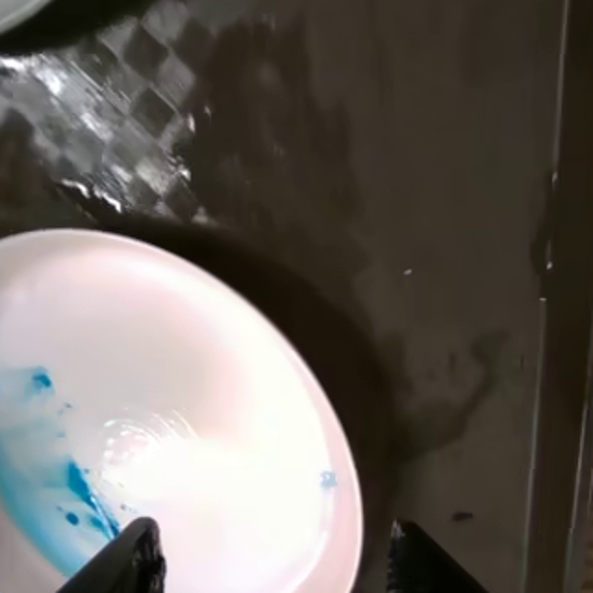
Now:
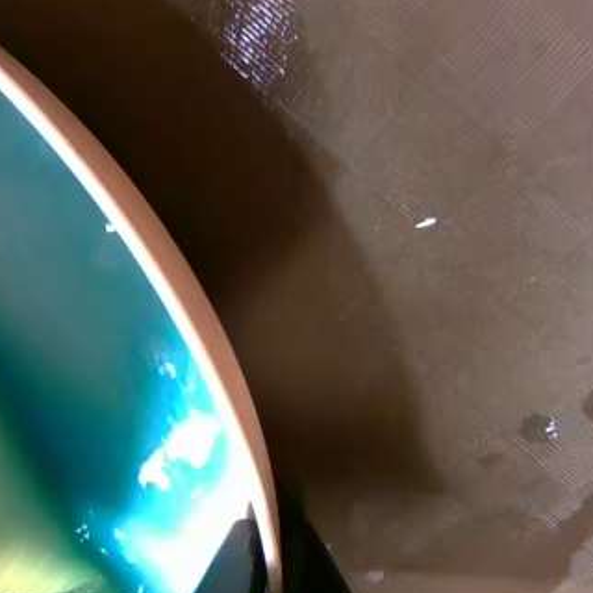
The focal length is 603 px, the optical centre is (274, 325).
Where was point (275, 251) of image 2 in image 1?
[342, 282]
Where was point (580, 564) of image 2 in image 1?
[472, 425]
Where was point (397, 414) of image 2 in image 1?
[392, 355]
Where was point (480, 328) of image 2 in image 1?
[427, 316]
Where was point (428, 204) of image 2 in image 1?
[407, 265]
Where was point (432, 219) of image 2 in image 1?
[408, 271]
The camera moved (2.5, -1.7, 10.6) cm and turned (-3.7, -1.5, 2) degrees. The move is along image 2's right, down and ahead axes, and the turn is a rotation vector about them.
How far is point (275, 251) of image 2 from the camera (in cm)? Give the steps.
Same point in image 1: (342, 282)
Lens distortion: small
Without the rotation = (342, 282) rotated by (3.7, 1.5, -2) degrees = (356, 240)
Shift in x = 356 − 275 = 81 px
Pixels from centre = 356 − 274 = 82 px
Depth = (focal length × move right − pixels from centre × move ahead) ÷ shift = (603 × 2.5 − 82 × 10.6) ÷ 81 = (1507.5 − 869.2) ÷ 81 = 638.3 ÷ 81 = 7.9 cm
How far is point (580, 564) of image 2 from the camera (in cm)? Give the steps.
Same point in image 1: (472, 425)
Lens distortion: small
Without the rotation = (472, 425) rotated by (3.7, 1.5, -2) degrees = (491, 379)
Shift in y = 379 − 564 = -185 px
Pixels from centre = 379 − 325 = 54 px
Depth = (focal length × move down − pixels from centre × move ahead) ÷ shift = (603 × (-1.7) − 54 × 10.6) ÷ (-185) = (-1025.1 − 572.4) ÷ (-185) = -1597.5 ÷ (-185) = 8.6 cm
